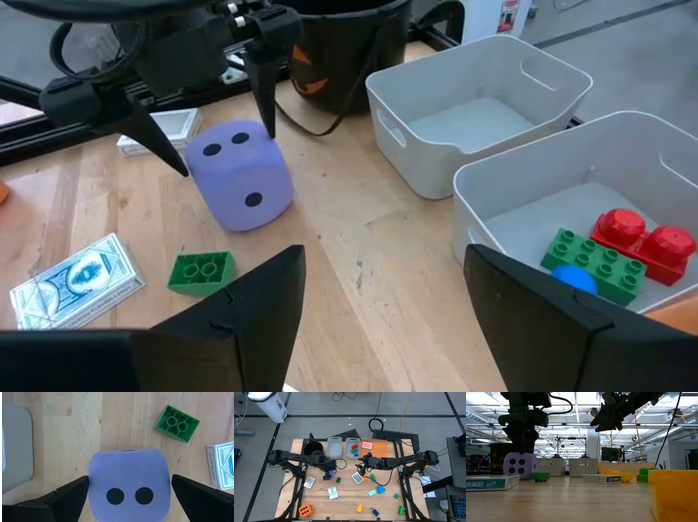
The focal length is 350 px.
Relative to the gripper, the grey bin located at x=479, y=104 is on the right.
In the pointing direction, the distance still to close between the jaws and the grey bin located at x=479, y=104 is 15 inches.
